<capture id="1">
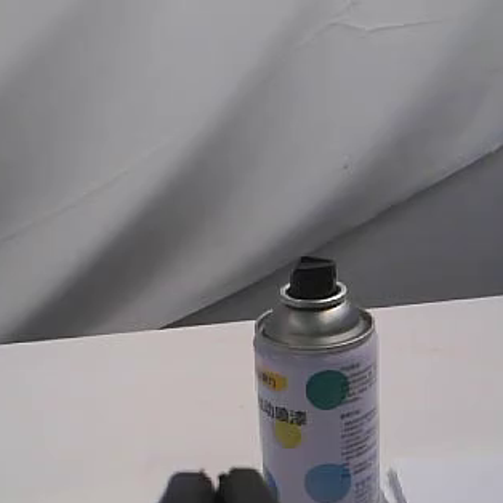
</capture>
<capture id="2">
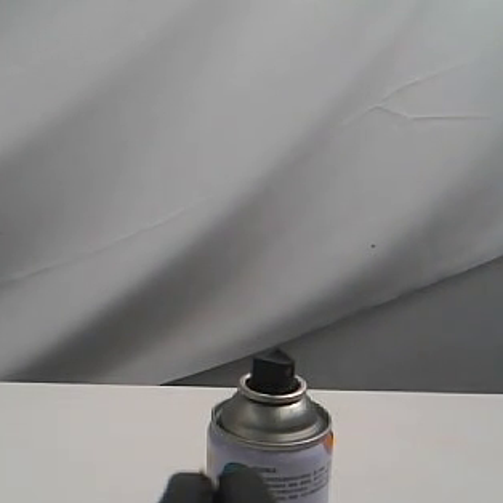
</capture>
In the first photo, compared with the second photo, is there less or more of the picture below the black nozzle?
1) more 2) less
1) more
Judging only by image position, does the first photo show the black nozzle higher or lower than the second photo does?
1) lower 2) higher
2) higher
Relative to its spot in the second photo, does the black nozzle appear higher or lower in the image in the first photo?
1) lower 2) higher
2) higher
